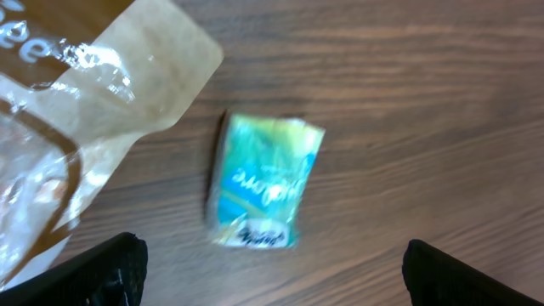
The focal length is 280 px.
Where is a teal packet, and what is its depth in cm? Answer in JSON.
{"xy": [269, 145], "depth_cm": 13.3}
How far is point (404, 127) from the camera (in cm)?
19.3
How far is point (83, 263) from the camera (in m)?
0.070
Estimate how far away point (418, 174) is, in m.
0.207
